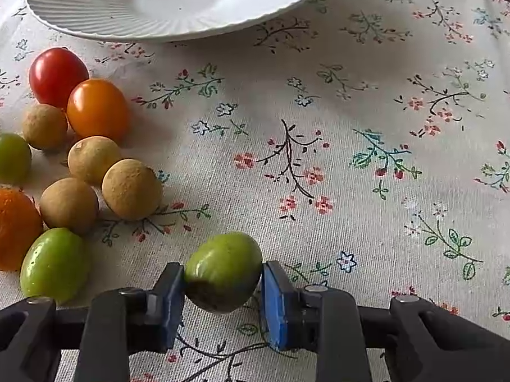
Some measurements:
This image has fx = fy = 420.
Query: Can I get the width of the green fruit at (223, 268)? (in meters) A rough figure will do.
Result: roughly 0.03 m
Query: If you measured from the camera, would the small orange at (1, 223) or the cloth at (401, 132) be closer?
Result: the small orange
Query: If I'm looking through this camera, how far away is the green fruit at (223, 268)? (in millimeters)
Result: roughly 137 mm
